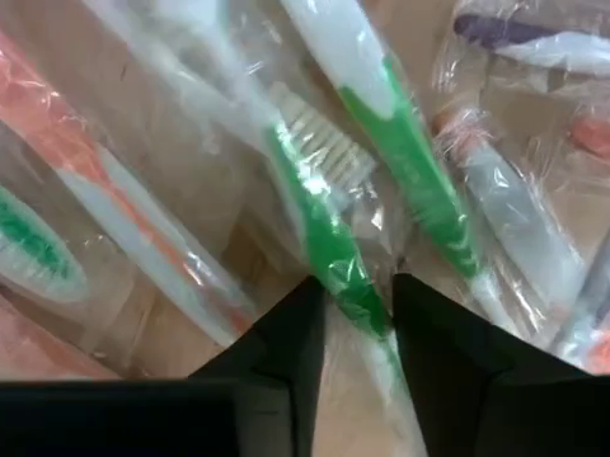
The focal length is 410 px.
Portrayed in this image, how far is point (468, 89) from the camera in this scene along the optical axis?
101mm

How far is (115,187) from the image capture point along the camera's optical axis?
89mm

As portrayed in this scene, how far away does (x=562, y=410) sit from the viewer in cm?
4.2

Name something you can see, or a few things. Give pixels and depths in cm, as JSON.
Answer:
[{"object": "bristles", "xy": [324, 142], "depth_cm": 9.1}, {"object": "green-handled toothbrush", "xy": [337, 241], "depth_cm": 9.3}]

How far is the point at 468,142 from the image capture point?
0.339ft

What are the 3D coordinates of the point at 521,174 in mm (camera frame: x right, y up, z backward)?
(58, 14, -107)

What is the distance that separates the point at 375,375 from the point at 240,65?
0.084 metres

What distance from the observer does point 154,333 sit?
4.21 inches

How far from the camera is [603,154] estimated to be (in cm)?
10.8

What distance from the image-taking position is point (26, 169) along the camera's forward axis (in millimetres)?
89

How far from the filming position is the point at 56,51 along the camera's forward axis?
0.086 m

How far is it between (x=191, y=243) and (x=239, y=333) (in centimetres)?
2.4

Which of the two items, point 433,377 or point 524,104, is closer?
point 433,377

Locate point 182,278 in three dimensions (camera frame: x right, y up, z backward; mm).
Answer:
(-27, -11, -94)

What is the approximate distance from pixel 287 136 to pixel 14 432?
6.7 centimetres
